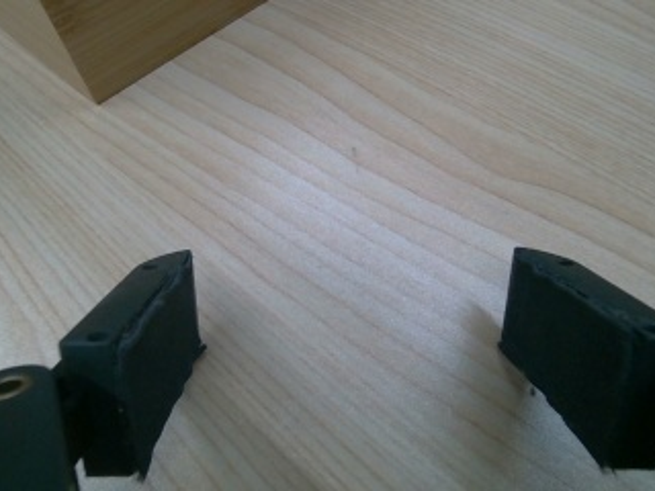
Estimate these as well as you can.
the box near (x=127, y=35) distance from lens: 13.3 cm
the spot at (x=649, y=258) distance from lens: 11.7 cm
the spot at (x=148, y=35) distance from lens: 13.8 cm
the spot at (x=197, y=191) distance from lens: 12.3 cm
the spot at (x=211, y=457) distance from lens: 9.1 cm
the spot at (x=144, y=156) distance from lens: 12.9 cm
